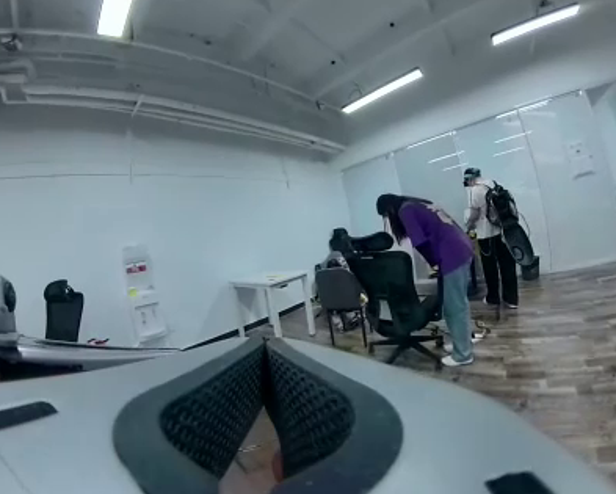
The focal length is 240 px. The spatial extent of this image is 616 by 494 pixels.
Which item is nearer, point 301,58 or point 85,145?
point 85,145

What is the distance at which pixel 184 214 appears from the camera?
2427 mm

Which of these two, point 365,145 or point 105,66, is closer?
point 105,66

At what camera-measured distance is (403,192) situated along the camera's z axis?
3.805 m

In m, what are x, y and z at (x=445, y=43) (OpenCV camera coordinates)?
(2.122, -2.833, 2.559)

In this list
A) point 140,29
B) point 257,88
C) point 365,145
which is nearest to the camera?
point 140,29

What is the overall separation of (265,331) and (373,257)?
6.132 feet

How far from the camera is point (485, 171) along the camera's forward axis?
2980 mm

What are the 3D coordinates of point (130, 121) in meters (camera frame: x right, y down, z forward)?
(-1.960, -1.405, 1.997)

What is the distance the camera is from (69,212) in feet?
5.044

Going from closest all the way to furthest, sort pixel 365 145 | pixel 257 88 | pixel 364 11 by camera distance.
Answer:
1. pixel 364 11
2. pixel 257 88
3. pixel 365 145

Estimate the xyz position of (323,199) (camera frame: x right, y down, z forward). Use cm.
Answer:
(29.7, -85.6, 431.4)

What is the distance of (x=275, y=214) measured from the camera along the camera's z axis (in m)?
3.432

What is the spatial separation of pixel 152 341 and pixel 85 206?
4.827ft

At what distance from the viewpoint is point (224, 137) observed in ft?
9.601

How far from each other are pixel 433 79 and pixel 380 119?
110.1 centimetres

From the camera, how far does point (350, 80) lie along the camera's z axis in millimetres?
3308

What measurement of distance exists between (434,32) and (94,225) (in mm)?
4704

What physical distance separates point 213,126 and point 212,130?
398 millimetres

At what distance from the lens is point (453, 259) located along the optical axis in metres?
1.506

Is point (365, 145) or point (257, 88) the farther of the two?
point (365, 145)

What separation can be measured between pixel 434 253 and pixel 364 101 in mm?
2289

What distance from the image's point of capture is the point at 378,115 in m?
3.781
